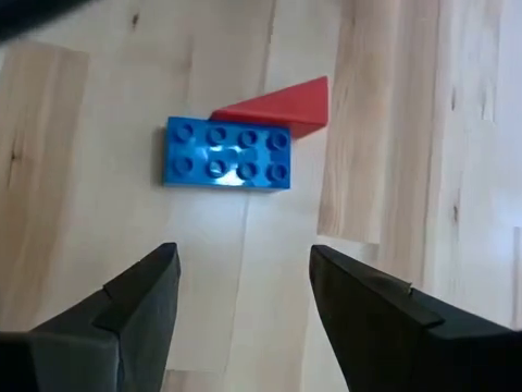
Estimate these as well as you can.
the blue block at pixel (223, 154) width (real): 3.2 cm
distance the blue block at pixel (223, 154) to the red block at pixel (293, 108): 4.3 cm
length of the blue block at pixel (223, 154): 6.4 cm
